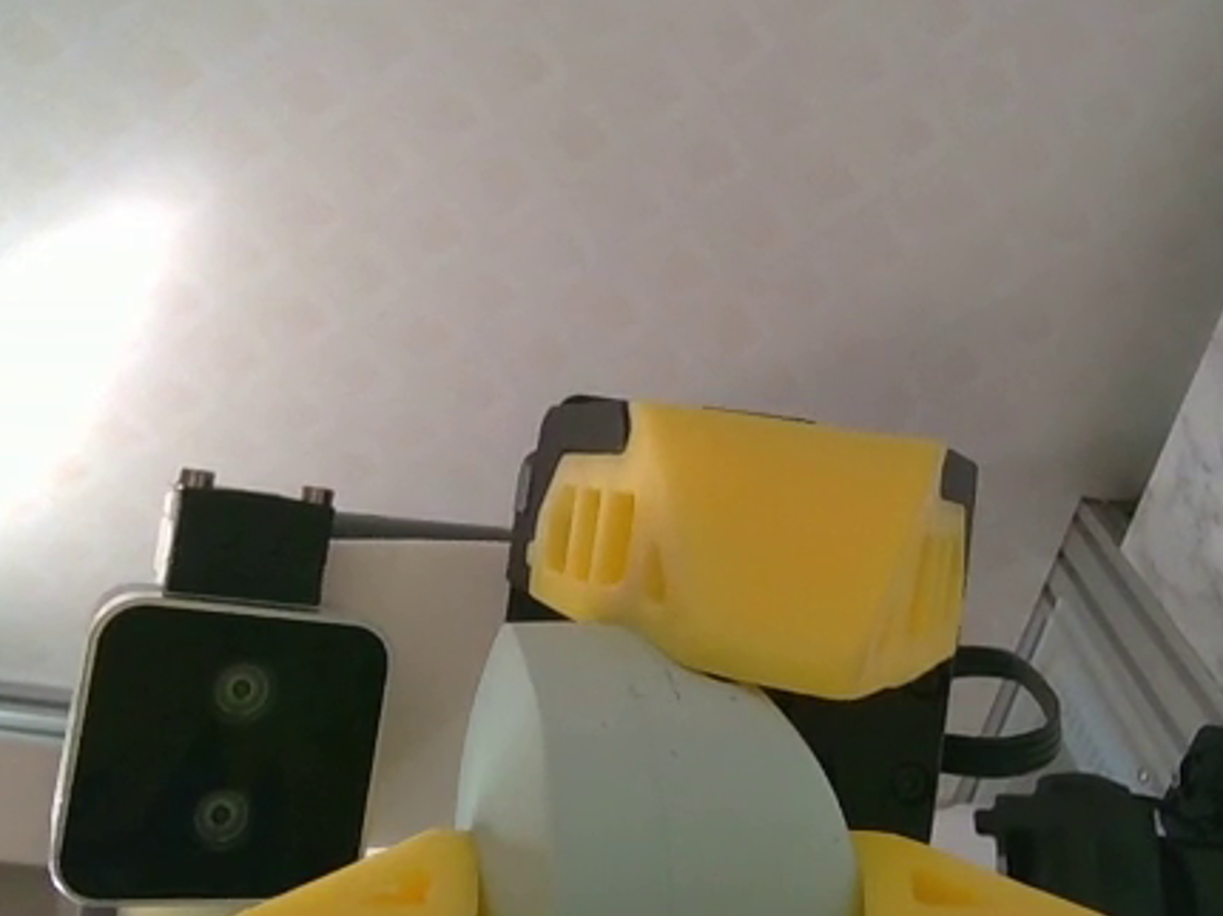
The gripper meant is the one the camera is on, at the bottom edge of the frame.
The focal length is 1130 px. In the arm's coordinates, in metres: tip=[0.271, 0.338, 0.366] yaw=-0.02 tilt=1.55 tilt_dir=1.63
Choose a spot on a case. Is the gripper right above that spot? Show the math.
Case: at (658, 897)
Spot straight below the gripper: (661, 890)
Gap right in the image ~ 0.011 m
Gap up in the image ~ -0.011 m
Image right, in the arm's axes = (cos(yaw), sin(yaw)) = (cos(-0.02), sin(-0.02)) = (1.000, -0.020)
Image up, in the arm's axes = (-sin(yaw), cos(yaw)) = (0.020, 1.000)
Move = gap right * image right + gap up * image up = 0.011 * (1.000, -0.020) + (-0.011) * (0.020, 1.000) = (0.011, -0.011) m
Goal = tip + move = (0.271, 0.338) + (0.011, -0.011) = (0.282, 0.327) m
Distance to move = sqrt(0.011**2 + (-0.011)**2) = 0.016 m
Lined up (within 0.02 m)? 0.016 < 0.02, so yes
